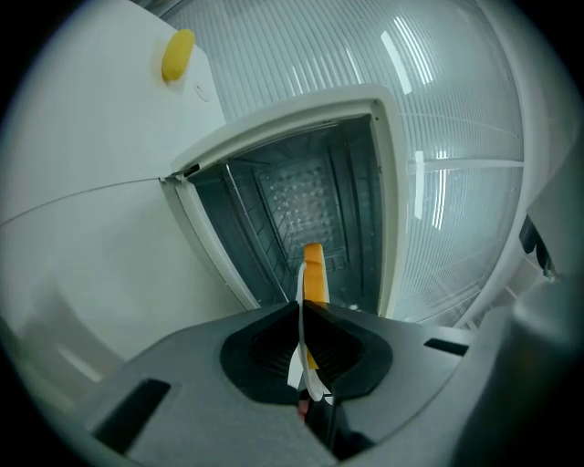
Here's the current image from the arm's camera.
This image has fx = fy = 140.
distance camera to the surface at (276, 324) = 7.0 cm.
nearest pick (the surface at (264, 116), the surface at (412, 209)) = The surface at (264, 116).
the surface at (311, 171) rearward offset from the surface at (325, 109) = 22.2 cm.
